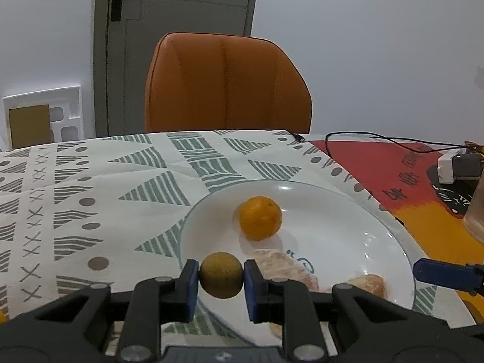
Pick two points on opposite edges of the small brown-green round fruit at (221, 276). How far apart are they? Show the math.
Physical size ~ 2.4 cm
Endpoints: (221, 252), (221, 298)
Size in the image = 298 - 252 = 46 px
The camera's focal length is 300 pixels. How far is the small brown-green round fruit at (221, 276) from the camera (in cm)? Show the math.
Depth = focal length * physical size / size in the image = 300 * 2.4 / 46 = 15.7 cm
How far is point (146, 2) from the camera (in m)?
1.259
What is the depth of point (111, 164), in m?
0.367
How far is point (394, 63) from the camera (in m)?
0.783
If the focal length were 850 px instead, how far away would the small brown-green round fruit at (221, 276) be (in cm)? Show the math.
Depth = focal length * physical size / size in the image = 850 * 2.4 / 46 = 44.3 cm
